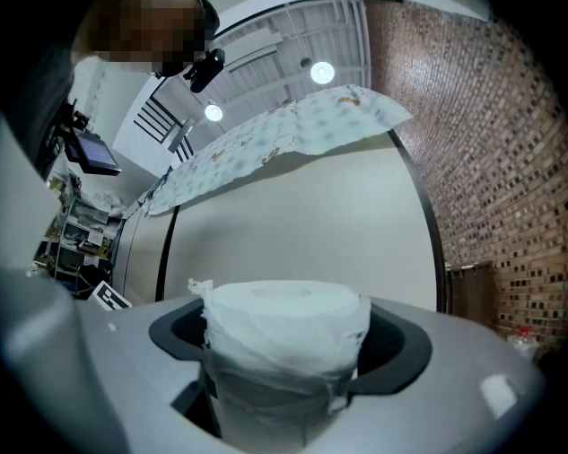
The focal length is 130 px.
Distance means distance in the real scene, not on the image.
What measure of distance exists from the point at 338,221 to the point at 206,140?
409.8 cm

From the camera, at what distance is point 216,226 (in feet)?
1.266

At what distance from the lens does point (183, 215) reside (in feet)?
1.648

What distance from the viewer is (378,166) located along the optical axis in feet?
0.790

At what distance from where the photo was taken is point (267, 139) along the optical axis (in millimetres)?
393

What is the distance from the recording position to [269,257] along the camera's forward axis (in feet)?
0.921

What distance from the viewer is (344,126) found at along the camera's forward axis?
11.29 inches

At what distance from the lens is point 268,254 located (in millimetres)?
285

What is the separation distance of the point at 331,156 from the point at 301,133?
0.403 ft

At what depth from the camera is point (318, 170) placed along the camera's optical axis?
0.299 meters

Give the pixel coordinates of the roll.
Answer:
(284, 344)

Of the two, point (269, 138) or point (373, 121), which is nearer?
point (373, 121)

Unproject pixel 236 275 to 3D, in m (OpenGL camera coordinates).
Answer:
(-0.113, -0.115, -0.302)

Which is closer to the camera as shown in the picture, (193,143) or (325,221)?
(325,221)

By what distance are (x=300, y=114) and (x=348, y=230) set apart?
43.0 cm

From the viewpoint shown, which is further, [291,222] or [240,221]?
[240,221]

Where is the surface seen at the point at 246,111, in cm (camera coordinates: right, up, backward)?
(-85.7, 261.6, -245.5)

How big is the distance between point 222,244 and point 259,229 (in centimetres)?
12.4
